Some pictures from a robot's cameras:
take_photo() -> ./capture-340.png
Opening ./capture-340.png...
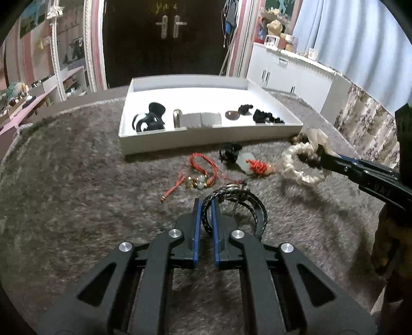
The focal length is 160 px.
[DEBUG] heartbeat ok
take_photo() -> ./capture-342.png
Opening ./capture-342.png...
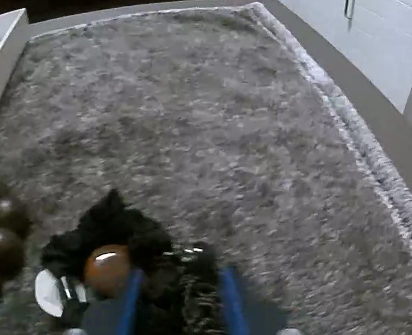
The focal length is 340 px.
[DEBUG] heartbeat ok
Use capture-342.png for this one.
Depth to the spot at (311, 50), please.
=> 0.303 meters.
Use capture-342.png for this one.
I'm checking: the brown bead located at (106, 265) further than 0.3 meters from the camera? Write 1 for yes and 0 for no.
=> 0
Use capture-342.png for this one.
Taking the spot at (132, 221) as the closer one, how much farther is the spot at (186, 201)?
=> 0.030 meters.
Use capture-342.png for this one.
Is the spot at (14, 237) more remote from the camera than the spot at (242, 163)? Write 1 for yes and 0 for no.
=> 0
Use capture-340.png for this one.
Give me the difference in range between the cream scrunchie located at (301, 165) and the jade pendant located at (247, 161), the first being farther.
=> 0.035 meters.
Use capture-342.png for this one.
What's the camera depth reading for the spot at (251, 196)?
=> 0.168 meters.
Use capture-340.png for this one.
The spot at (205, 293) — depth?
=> 0.105 meters.
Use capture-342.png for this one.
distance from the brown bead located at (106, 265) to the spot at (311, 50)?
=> 0.274 meters.
